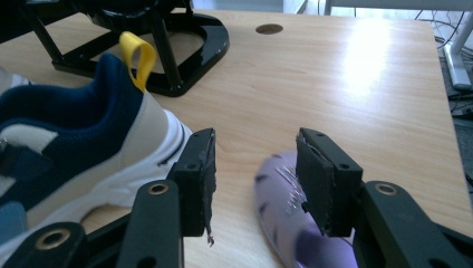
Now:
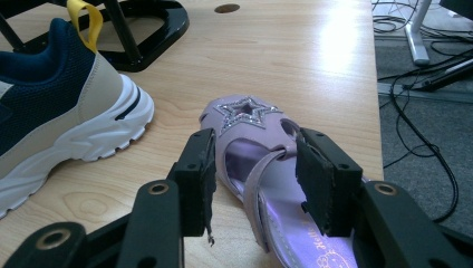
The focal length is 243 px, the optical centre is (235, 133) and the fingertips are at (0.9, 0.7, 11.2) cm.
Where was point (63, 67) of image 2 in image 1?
[110, 112]
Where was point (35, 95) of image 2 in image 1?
[78, 144]
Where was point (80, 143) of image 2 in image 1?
[119, 190]
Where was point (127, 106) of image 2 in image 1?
[172, 151]
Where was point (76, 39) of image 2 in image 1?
[126, 80]
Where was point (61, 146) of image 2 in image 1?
[98, 193]
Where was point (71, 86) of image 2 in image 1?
[116, 132]
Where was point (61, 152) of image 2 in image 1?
[98, 199]
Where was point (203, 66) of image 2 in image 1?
[247, 97]
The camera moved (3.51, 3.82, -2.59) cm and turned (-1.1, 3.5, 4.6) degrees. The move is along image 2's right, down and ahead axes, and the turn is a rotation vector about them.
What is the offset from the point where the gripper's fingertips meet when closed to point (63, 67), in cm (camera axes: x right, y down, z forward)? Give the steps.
Same point in image 1: (110, 112)
Lens distortion: small
Without the rotation = (110, 112) rotated by (1.1, -3.5, -4.6) degrees = (89, 118)
Disparity in y = 118 − 67 = 51 px
Pixels from centre = 118 − 133 = -15 px
Depth = (focal length × move down − pixels from centre × move ahead) ÷ disparity = (243 × 3.82 − (-15) × (-2.59)) ÷ 51 = (928.26 − 38.85) ÷ 51 = 889.41 ÷ 51 = 17.4 cm
Right of the camera ≈ -12.5 cm
Down from the camera ≈ -4.8 cm
Offset = (right, down, depth) − fingertips = (-12.5, -4.8, 17.4) − (0.9, 0.7, 11.2) = (-13.4, -5.5, 6.2) cm
Between the fingers? no
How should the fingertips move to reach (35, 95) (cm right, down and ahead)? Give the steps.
Same point in image 1: (78, 144)
Lens distortion: small
Without the rotation = (78, 144) rotated by (1.1, -3.5, -4.6) degrees = (58, 153)
Disparity in y = 153 − 95 = 58 px
Pixels from centre = 153 − 133 = 20 px
Depth = (focal length × move down − pixels from centre × move ahead) ÷ disparity = (243 × 3.82 − 20 × (-2.59)) ÷ 58 = (928.26 − (-51.8)) ÷ 58 = 980.06 ÷ 58 = 16.9 cm
Right of the camera ≈ -14.1 cm
Down from the camera ≈ -2.7 cm
Offset = (right, down, depth) − fingertips = (-14.1, -2.7, 16.9) − (0.9, 0.7, 11.2) = (-15.0, -3.4, 5.7) cm
Between the fingers? no
